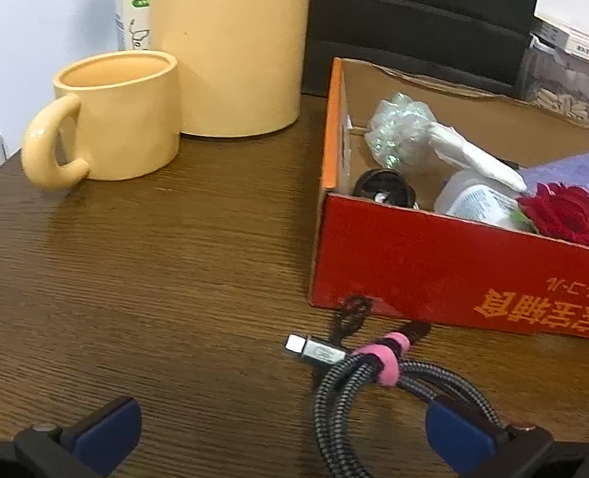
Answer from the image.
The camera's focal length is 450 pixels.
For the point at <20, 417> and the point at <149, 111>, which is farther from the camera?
point at <149, 111>

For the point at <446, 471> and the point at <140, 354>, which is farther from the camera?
point at <140, 354>

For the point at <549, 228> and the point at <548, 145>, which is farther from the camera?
point at <548, 145>

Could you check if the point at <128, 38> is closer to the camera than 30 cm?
No

